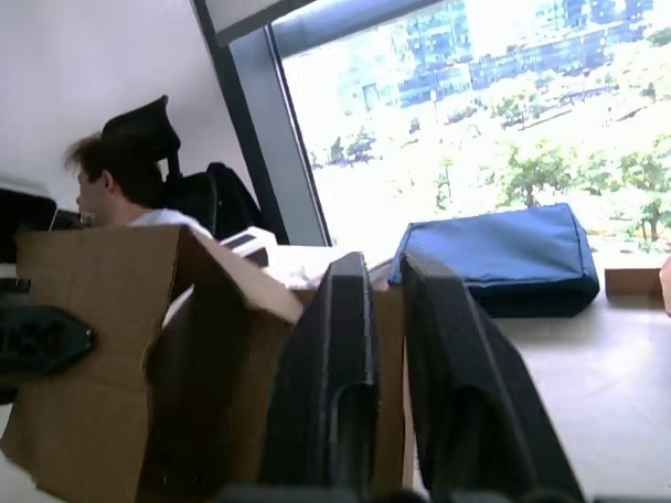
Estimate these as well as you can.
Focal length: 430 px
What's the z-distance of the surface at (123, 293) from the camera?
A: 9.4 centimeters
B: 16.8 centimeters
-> B: 16.8 centimeters
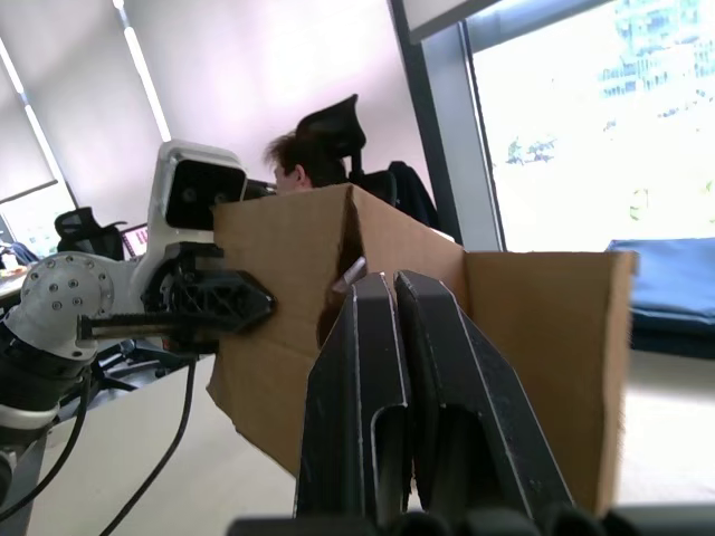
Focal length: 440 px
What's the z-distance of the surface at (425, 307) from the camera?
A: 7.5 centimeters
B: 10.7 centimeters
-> A: 7.5 centimeters
